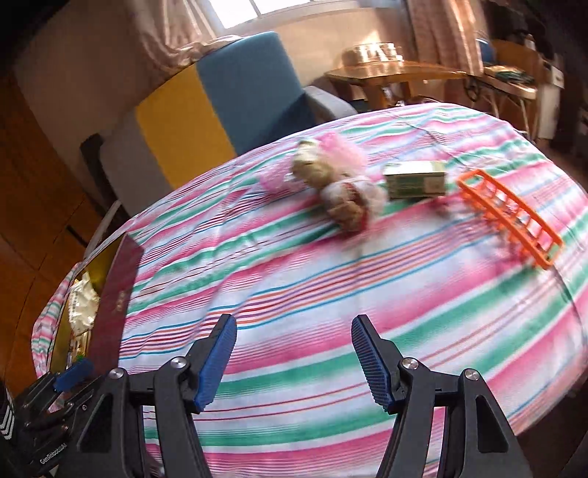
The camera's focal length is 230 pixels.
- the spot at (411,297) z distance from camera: 16 cm.
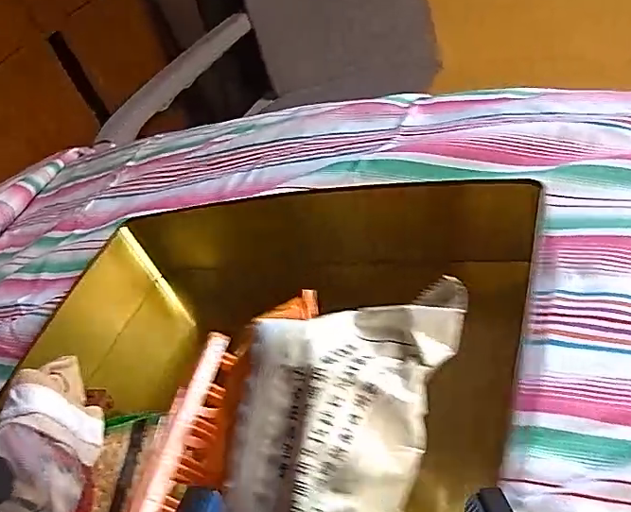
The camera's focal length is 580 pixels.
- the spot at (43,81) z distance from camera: 124 cm.
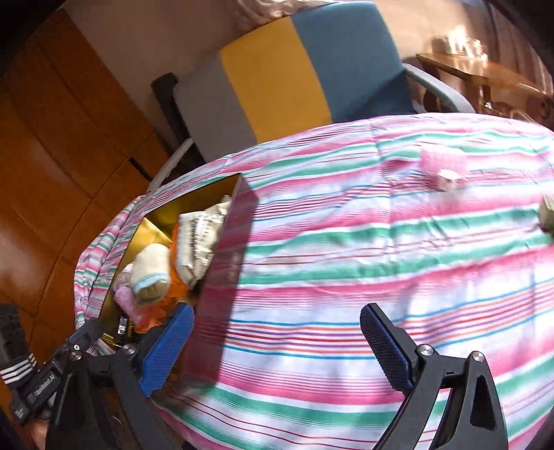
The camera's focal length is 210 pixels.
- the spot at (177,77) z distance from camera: 88 cm.
